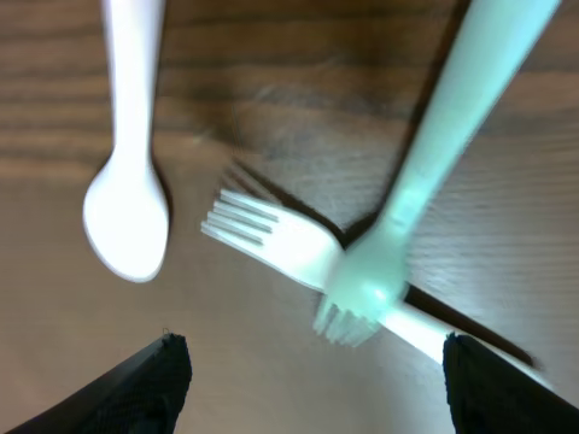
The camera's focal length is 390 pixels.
From this vantage point, how far off is the surface at (35,145)? Give it in cm. 15.2 cm
What distance is the surface at (82,95) from the camera at? Give it in cm. 14.1 cm
What's the depth to the surface at (228,27)? Give it in cm. 12.4 cm
Work out which of the surface at (145,116) and the surface at (111,240) is closer to the camera. the surface at (145,116)
How far does the surface at (415,77) lie from the point of view of this shot? Give it in cm. 12.2 cm
Checking: how far is the surface at (222,21) from the surface at (415,77)? Give it in cm. 6.3 cm
The surface at (35,145) is how far from the surface at (82,95)? Give it in cm. 3.0 cm
